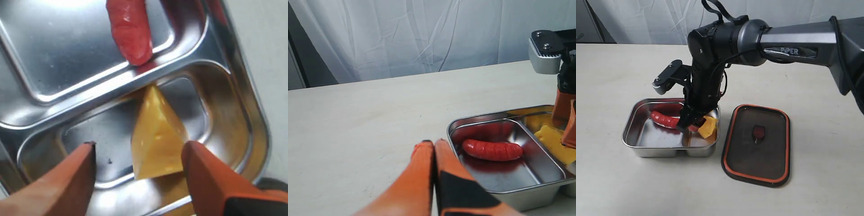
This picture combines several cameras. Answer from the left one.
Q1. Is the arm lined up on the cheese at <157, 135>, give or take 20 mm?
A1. yes

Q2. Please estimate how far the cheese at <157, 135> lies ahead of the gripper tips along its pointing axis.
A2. Roughly 0.017 m ahead of the tips.

